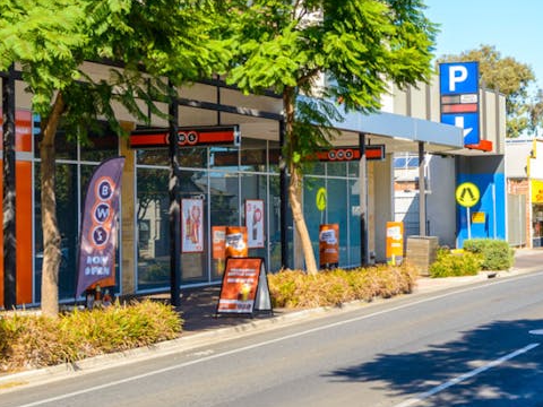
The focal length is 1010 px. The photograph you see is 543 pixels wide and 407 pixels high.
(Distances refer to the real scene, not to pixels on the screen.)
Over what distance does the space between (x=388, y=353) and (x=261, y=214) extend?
34.8ft

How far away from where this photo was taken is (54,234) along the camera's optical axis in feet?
45.5

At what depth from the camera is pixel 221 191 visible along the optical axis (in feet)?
85.1

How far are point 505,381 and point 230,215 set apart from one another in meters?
16.7

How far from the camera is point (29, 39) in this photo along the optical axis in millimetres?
11088

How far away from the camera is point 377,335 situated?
14789 millimetres

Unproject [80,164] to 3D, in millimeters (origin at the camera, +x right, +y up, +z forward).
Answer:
(-3735, 776, 21078)

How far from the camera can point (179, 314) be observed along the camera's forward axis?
16.7 m

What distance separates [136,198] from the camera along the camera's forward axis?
22.9 meters

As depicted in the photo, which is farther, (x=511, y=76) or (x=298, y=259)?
(x=511, y=76)

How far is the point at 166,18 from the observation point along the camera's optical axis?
13.0 metres

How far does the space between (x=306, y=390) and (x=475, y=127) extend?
29670 millimetres

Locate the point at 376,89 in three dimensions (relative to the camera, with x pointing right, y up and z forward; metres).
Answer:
(2.02, 2.19, 19.36)

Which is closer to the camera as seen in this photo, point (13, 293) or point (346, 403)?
point (346, 403)

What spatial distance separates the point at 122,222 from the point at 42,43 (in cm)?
1134

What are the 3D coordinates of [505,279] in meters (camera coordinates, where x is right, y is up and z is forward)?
(6.42, -2.11, 27.20)

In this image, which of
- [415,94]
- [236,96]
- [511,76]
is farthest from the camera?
[511,76]

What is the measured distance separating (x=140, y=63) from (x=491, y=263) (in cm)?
1808

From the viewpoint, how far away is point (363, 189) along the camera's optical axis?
2335cm

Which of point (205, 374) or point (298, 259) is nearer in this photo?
point (205, 374)

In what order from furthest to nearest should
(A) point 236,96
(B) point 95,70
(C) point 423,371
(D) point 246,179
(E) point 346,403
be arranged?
(D) point 246,179 → (A) point 236,96 → (B) point 95,70 → (C) point 423,371 → (E) point 346,403

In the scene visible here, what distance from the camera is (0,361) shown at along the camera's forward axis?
12.3 m

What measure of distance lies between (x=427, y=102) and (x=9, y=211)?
25.3 m
